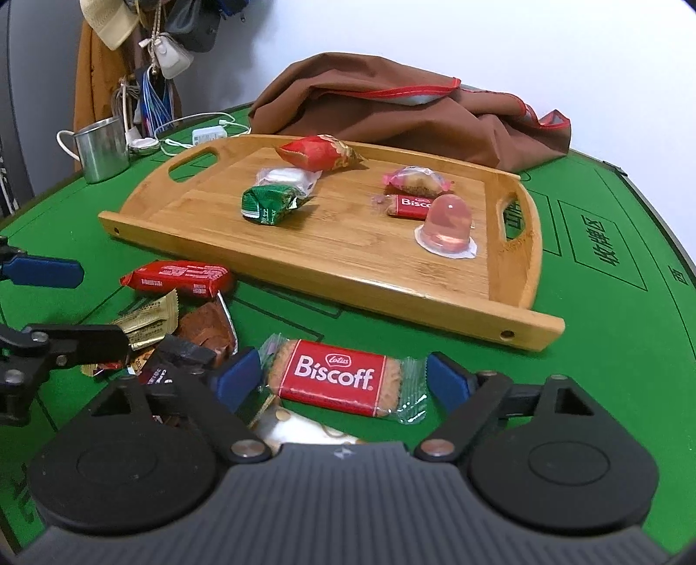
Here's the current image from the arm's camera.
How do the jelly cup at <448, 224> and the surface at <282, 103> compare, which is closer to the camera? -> The jelly cup at <448, 224>.
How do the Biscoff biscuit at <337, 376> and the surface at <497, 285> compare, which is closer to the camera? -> The Biscoff biscuit at <337, 376>.
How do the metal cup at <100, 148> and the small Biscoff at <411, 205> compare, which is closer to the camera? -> The small Biscoff.
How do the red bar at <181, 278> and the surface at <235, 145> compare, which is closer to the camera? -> The red bar at <181, 278>.
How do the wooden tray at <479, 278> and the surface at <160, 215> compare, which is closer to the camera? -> The wooden tray at <479, 278>.
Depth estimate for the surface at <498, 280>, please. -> 19.5 cm.
